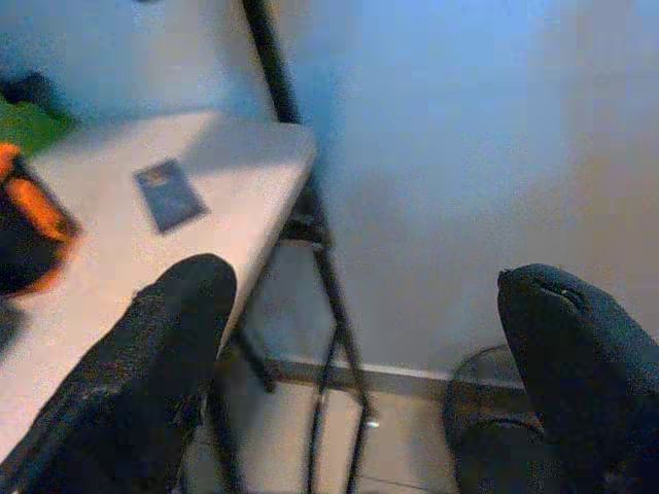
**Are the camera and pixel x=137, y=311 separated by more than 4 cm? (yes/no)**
Yes.

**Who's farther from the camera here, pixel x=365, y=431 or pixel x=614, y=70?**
Of the pair pixel x=365, y=431 and pixel x=614, y=70, the one farther out is pixel x=365, y=431.

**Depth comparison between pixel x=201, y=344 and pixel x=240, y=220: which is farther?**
For pixel x=201, y=344 versus pixel x=240, y=220, the deeper object is pixel x=240, y=220.

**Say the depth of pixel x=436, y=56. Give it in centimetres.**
Pixel x=436, y=56 is at a depth of 42.4 cm.

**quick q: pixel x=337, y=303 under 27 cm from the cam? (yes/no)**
No.

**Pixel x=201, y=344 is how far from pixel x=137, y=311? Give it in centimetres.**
The actual distance between pixel x=137, y=311 and pixel x=201, y=344 is close to 1.4 cm.

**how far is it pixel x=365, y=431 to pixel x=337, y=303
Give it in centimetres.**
The direct distance between pixel x=365, y=431 and pixel x=337, y=303 works out to 39.6 cm.

